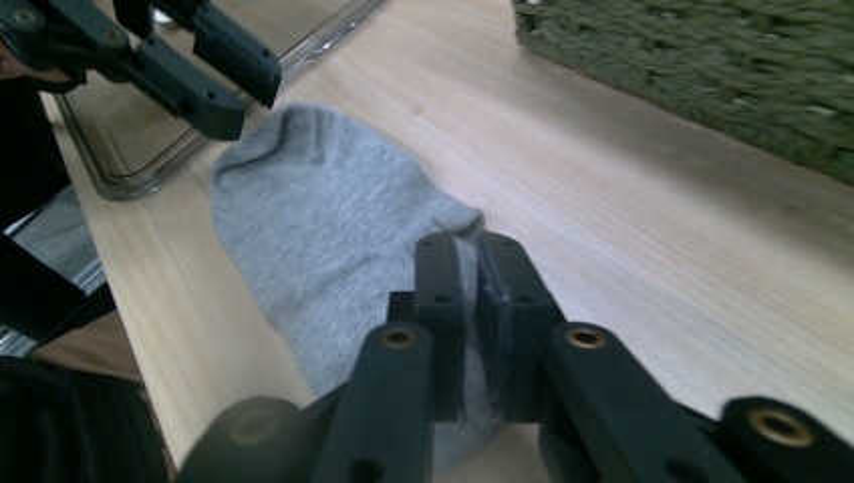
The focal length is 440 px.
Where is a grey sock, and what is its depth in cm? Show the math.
Location: (327, 204)
Opposite edges: (251, 287), (419, 170)
Size in the image = √((419 - 251)² + (287 - 170)²) = 205 px
Physical size ≈ 7.5 cm
Depth = focal length × physical size / size in the image = 440 × 7.5 / 205 = 16.1 cm
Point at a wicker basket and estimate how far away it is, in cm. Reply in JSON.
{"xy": [740, 63], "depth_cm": 12.0}
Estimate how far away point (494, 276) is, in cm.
8.6
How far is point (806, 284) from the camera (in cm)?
11.2
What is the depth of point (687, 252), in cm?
12.5
